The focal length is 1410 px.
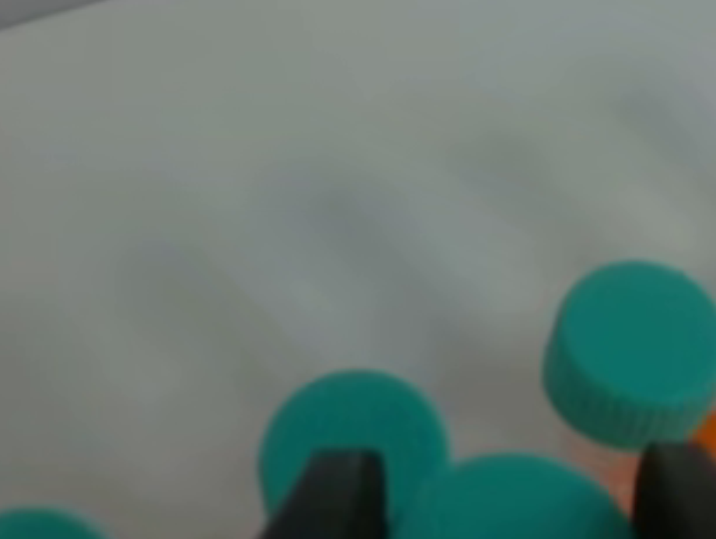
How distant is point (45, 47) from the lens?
14.03 inches

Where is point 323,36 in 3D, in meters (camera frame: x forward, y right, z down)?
(0.360, -0.009, -0.059)

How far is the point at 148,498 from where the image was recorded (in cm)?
28.6

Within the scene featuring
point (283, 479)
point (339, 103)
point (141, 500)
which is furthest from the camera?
point (339, 103)

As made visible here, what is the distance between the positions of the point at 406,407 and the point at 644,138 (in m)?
0.189

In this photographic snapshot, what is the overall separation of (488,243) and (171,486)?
0.293 ft

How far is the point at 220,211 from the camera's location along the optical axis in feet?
1.075

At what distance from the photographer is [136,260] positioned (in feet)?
1.049

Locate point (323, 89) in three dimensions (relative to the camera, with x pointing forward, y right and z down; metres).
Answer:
(0.349, -0.009, -0.044)

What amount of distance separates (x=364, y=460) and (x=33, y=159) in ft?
0.764

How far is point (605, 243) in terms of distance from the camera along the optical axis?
0.323 meters

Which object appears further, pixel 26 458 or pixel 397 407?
pixel 26 458

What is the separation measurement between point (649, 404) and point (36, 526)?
0.067 metres

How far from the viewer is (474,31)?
36.1 centimetres

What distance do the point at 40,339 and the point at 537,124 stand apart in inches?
4.97

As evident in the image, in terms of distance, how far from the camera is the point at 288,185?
1.089 ft

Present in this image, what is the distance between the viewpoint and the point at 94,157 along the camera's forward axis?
1.104 ft

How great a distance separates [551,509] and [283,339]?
0.650 ft

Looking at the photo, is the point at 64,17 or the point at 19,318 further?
the point at 64,17

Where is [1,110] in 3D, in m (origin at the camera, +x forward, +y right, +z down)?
(0.344, -0.084, -0.038)

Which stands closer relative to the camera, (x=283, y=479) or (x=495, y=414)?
(x=283, y=479)

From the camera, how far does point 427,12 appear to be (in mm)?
365

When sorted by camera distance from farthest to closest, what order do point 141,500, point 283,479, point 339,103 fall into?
1. point 339,103
2. point 141,500
3. point 283,479
